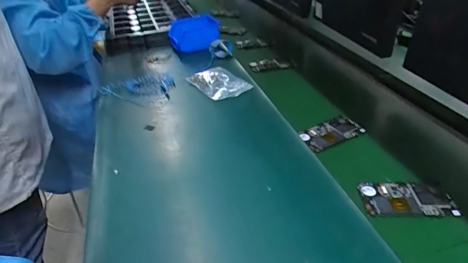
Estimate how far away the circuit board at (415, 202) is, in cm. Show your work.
Edge pixels: (362, 198), (453, 200)
Actual size ~ 13.1 cm
Size in the image = sqrt((453 - 362)**2 + (200 - 198)**2) = 91 px
Focal length ~ 340 px
Depth = focal length * actual size / size in the image = 340 * 13.1 / 91 = 48.9 cm
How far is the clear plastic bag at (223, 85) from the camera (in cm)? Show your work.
Edge pixels: (185, 78), (253, 87)
Actual size ~ 15.7 cm
Size in the image = sqrt((253 - 185)**2 + (87 - 78)**2) = 69 px
Depth = focal length * actual size / size in the image = 340 * 15.7 / 69 = 77.4 cm
